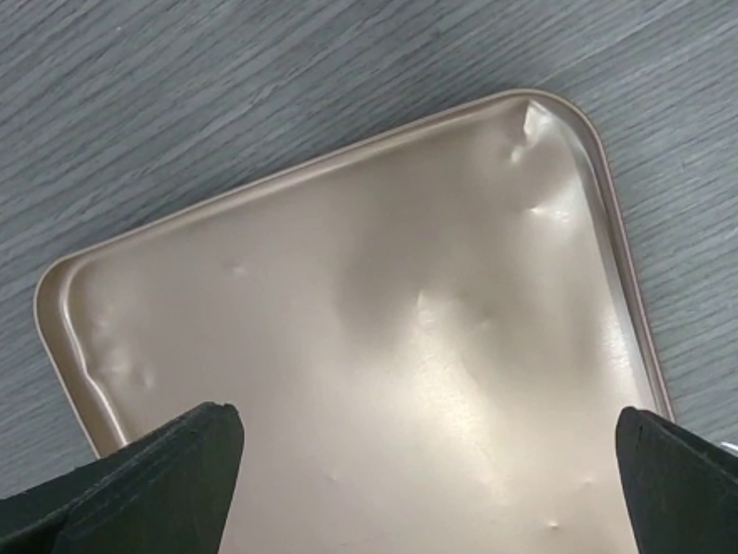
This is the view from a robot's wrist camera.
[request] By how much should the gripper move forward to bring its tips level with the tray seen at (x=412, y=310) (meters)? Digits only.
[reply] 0.056
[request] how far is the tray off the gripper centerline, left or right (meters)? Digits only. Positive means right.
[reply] -0.005
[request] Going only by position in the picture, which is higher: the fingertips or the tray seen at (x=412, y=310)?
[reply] the tray seen at (x=412, y=310)
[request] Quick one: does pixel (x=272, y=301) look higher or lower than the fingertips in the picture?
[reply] higher
